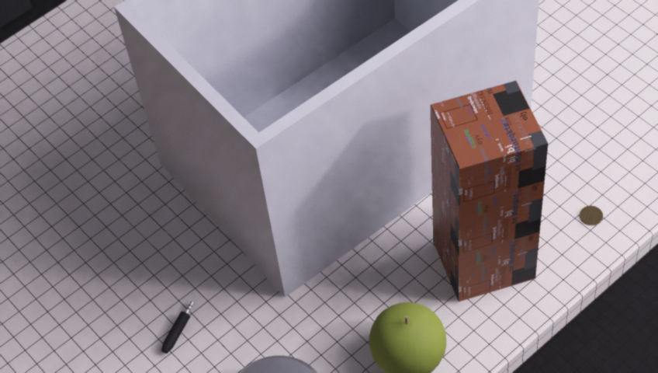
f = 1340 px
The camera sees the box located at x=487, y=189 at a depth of 106.1 centimeters.
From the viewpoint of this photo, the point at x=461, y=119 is 105.5 centimeters away.
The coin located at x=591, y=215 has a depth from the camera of 123.0 centimeters.
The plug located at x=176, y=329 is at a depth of 118.3 centimeters.
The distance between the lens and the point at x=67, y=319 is 120.9 centimeters.
